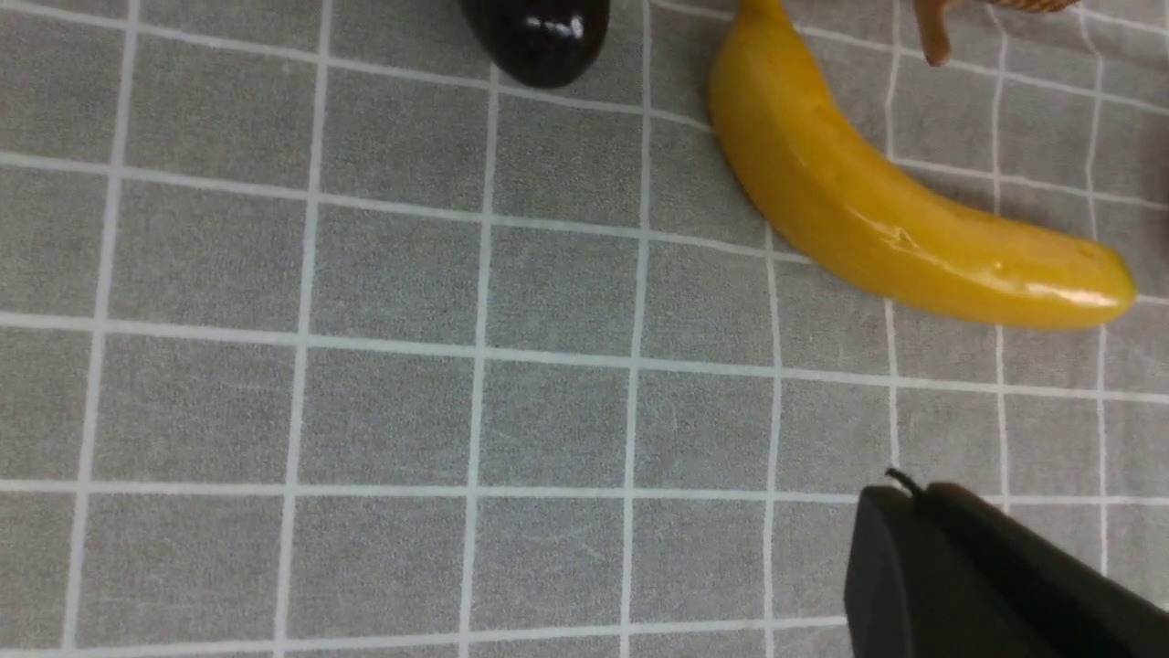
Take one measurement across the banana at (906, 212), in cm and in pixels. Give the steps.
Physical span ~ 15.8 cm
Endpoints: (713, 68), (1060, 328)
Apparent span = sqrt((1060 - 713)**2 + (328 - 68)**2) = 434 px
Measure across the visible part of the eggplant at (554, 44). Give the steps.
Physical span ~ 3.5 cm
Endpoints: (479, 44), (603, 44)
Apparent span = 603 - 479 = 124 px
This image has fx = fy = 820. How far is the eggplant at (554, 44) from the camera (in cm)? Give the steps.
Distance from the camera = focal length * physical span / apparent span = 820 * 3.5 / 124 = 23.1 cm
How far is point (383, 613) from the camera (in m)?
0.23
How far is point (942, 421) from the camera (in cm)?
30.4
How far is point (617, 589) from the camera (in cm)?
25.1
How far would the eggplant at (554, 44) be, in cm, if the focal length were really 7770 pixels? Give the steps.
Distance from the camera = focal length * physical span / apparent span = 7770 * 3.5 / 124 = 219.3 cm
